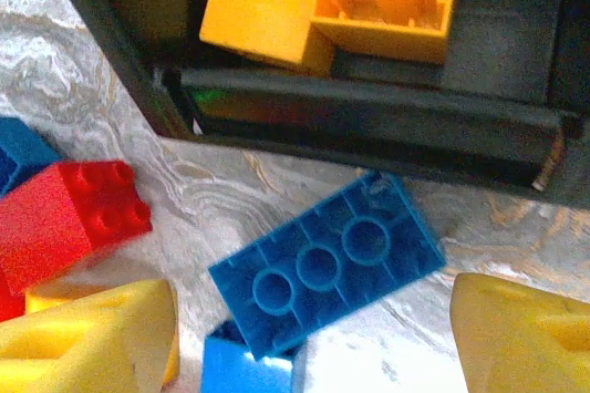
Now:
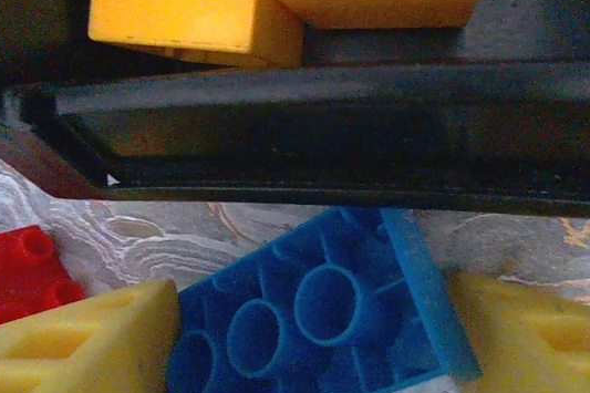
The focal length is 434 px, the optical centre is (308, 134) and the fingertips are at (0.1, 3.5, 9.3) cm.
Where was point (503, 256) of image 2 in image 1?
[448, 224]
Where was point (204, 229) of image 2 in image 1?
[243, 179]
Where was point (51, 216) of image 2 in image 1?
[133, 155]
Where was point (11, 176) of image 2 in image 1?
[107, 122]
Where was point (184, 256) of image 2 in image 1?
[226, 196]
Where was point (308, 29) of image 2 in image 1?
[338, 50]
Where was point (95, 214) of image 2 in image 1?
[166, 157]
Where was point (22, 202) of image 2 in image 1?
[113, 142]
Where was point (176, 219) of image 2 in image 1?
[224, 169]
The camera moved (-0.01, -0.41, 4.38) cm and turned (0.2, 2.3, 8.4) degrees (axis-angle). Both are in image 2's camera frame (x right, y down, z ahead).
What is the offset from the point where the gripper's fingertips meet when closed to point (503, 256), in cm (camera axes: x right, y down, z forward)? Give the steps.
In image 1: (448, 224)
Lens distortion: small
With the camera's turn undone = (448, 224) rotated by (-0.2, -2.3, -8.4) degrees = (441, 205)
Parallax in x = 441 - 503 = -62 px
Pixels from centre = 441 - 308 = 133 px
Depth = (focal length * move right - pixels from centre * move ahead) / parallax = (434 * (-0.01) - 133 * 4.38) / (-62) = (-4.34 - 582.54) / (-62) = -586.88 / (-62) = 9.5 cm
Right of the camera = (x - centre x) * depth / focal length = (503 - 308) * 9.5 / 434 = 4.3 cm
Down from the camera = (y - centre y) * depth / focal length = (256 - 134) * 9.5 / 434 = 2.7 cm
Offset = (right, down, depth) - fingertips = (4.3, 2.7, 9.5) - (0.1, 3.5, 9.3) = (4.2, -0.8, 0.2) cm
Between the fingers? maybe
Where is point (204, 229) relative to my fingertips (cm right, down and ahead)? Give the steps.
In image 1: (243, 179)
Lens distortion: small
With the camera's turn undone = (243, 179) rotated by (-0.2, -2.3, -8.4) degrees = (233, 191)
Parallax in y = 191 - 229 = -38 px
Pixels from centre = 191 - 134 = 57 px
Depth = (focal length * move down - pixels from centre * move ahead) / parallax = (434 * (-0.41) - 57 * 4.38) / (-38) = (-177.94 - 249.66) / (-38) = -427.6 / (-38) = 11.3 cm
Right of the camera = (x - centre x) * depth / focal length = (204 - 308) * 11.3 / 434 = -2.7 cm
Down from the camera = (y - centre y) * depth / focal length = (229 - 134) * 11.3 / 434 = 2.5 cm
Offset = (right, down, depth) - fingertips = (-2.7, 2.5, 11.3) - (0.1, 3.5, 9.3) = (-2.8, -1.0, 2.0) cm
Between the fingers? no
